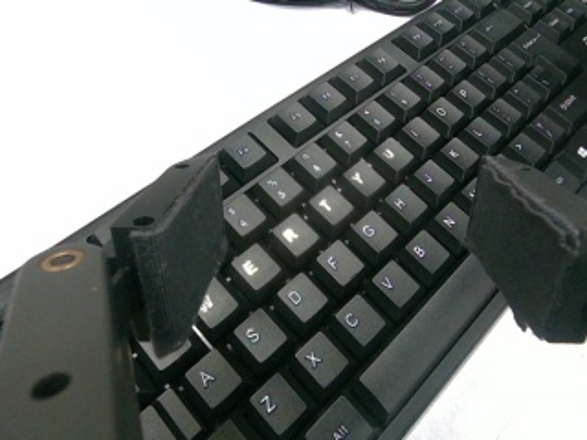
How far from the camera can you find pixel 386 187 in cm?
16.2

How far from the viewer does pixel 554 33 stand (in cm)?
21.2

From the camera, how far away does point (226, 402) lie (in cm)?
12.3

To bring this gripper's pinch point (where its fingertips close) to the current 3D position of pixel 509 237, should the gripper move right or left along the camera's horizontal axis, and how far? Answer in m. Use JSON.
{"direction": "right", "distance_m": 0.037}

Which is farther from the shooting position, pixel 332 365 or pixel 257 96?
pixel 257 96

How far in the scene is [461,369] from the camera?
0.147 meters

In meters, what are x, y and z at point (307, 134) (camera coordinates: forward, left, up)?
(0.172, -0.006, 0.037)

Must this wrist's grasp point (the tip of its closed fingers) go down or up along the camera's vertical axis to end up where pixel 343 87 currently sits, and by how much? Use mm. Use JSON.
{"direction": "up", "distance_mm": 57}

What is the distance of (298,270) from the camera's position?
0.478ft

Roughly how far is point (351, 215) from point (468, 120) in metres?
0.082

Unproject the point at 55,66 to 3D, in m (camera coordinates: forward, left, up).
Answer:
(0.209, 0.120, 0.077)

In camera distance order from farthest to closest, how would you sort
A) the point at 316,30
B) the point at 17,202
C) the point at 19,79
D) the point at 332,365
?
the point at 316,30, the point at 19,79, the point at 17,202, the point at 332,365

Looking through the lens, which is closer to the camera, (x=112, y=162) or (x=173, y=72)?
(x=112, y=162)

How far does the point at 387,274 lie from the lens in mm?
143

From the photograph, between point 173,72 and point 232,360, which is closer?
point 232,360

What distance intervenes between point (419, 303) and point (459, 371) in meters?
0.032

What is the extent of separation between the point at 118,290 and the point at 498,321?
143mm

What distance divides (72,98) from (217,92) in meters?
0.069

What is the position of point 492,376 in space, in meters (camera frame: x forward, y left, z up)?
(0.146, -0.076, -0.060)

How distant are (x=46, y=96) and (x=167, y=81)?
0.185 ft

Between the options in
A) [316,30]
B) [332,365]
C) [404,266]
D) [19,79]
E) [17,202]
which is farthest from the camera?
[316,30]

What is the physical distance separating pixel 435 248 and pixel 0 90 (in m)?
0.213

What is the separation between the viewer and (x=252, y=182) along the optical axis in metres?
0.160

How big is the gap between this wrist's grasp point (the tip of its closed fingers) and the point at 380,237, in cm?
4.7

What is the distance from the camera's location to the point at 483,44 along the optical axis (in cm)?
20.7

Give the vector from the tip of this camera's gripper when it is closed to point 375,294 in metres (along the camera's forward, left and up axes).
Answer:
(0.034, -0.017, -0.031)

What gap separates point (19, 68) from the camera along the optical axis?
20.7 centimetres
